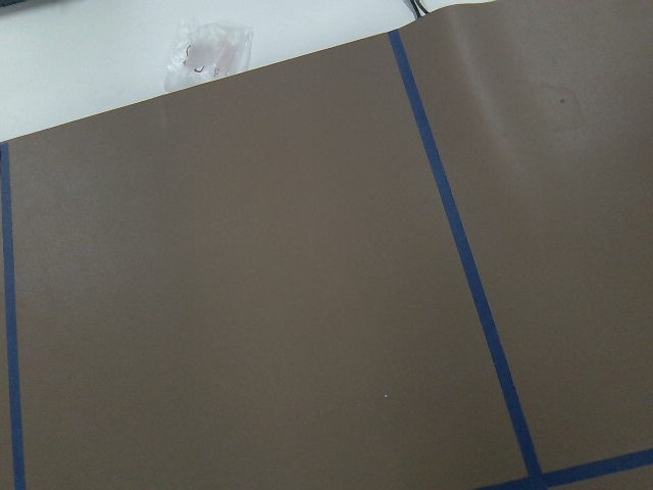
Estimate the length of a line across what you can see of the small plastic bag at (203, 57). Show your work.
Physical size ≈ 10.3 cm
Edge pixels: (170, 56), (249, 59)
Apparent size = √((249 − 170)² + (59 − 56)²) = 79 px
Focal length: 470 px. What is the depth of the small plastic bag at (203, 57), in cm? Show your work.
Distance from the camera = focal length × physical size / apparent size = 470 × 10.3 / 79 = 61.3 cm
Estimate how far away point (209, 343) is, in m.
0.40
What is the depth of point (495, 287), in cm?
38.1
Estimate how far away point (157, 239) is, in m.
0.43
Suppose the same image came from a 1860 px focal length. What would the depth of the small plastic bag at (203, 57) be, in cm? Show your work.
Distance from the camera = focal length × physical size / apparent size = 1860 × 10.3 / 79 = 242.5 cm
